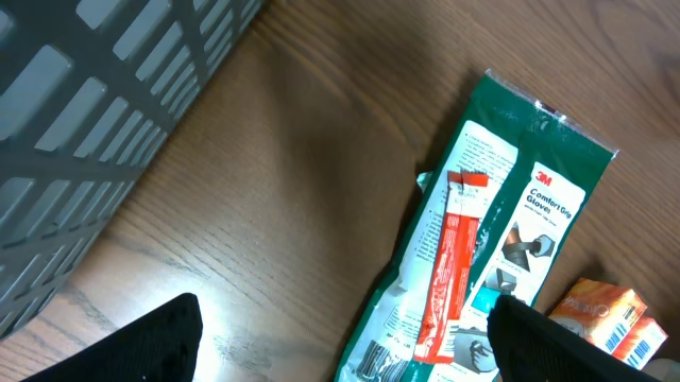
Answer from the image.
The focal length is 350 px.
Of point <171, 325> and point <369, 46>, the shallower in depth is point <171, 325>.
The camera sees point <440, 305> at a depth of 27.0cm.
From where the picture was taken, point <636, 272> is about 35.3cm away.
In this image, the depth of point <502, 242> is roughly 27.7cm.
In this image, the depth of point <429, 64> is roughly 31.1cm.
